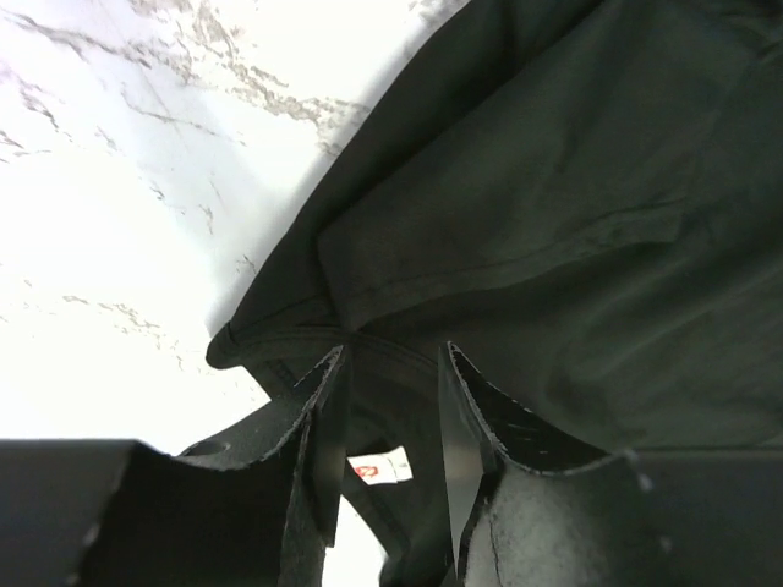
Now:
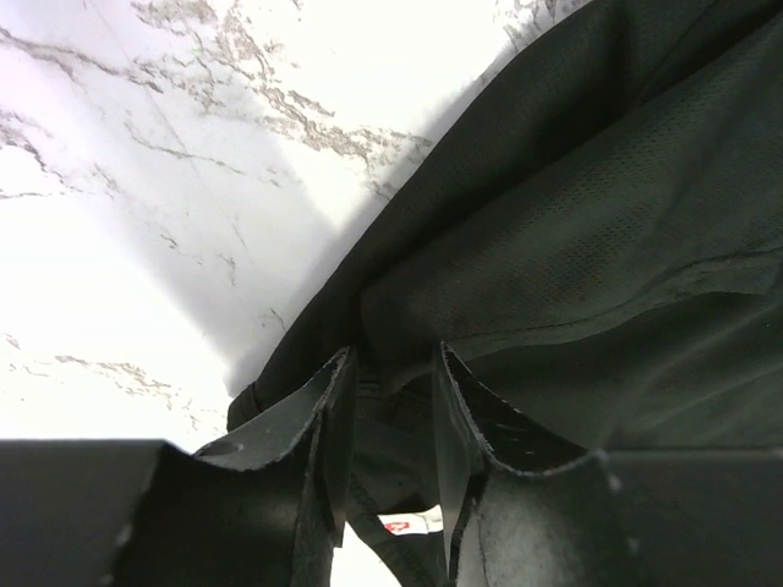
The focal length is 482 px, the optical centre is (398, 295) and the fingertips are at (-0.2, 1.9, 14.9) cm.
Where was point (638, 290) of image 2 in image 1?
[555, 232]
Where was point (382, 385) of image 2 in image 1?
[342, 327]
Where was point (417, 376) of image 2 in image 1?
[374, 318]
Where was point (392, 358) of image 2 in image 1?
[349, 300]
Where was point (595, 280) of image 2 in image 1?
[513, 221]
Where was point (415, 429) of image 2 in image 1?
[372, 368]
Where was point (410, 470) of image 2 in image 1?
[375, 415]
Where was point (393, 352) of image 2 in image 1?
[349, 294]
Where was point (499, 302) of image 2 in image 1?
[435, 245]
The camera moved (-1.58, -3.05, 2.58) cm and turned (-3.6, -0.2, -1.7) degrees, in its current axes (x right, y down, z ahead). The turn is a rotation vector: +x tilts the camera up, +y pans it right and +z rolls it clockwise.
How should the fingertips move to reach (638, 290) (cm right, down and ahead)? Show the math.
Match in image 1: (555, 232)
Lens distortion: small
Without the rotation = (555, 232) rotated by (3.6, 0.2, 1.7) degrees = (561, 206)
Shift in y = 206 - 290 = -84 px
Pixels from centre = 206 - 295 = -89 px
Depth = (focal length * move down - pixels from centre * move ahead) / shift = (482 * (-3.05) - (-89) * 2.58) / (-84) = (-1470.1 - (-229.62)) / (-84) = -1240.48 / (-84) = 14.8 cm
Right of the camera = (x - centre x) * depth / focal length = (638 - 398) * 14.8 / 482 = 7.4 cm
Down from the camera = (y - centre y) * depth / focal length = (290 - 295) * 14.8 / 482 = -0.2 cm
From the fingertips = (right, down, depth) - fingertips = (7.4, -0.2, 14.8) - (-0.2, 1.9, 14.9) = (7.6, -2.1, -0.1) cm
Between the fingers? no
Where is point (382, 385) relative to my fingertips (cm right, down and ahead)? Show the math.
Match in image 1: (342, 327)
Lens distortion: small
Without the rotation = (342, 327) rotated by (3.6, 0.2, 1.7) degrees = (343, 295)
Shift in y = 295 - 385 = -90 px
Pixels from centre = 295 - 295 = 0 px
Depth = (focal length * move down - pixels from centre * move ahead) / shift = (482 * (-3.05) - 0 * 2.58) / (-90) = (-1470.1 - 0) / (-90) = -1470.1 / (-90) = 16.3 cm
Right of the camera = (x - centre x) * depth / focal length = (382 - 398) * 16.3 / 482 = -0.5 cm
Down from the camera = (y - centre y) * depth / focal length = (385 - 295) * 16.3 / 482 = 3.0 cm
From the fingertips = (right, down, depth) - fingertips = (-0.5, 3.0, 16.3) - (-0.2, 1.9, 14.9) = (-0.3, 1.1, 1.4) cm
Between the fingers? no
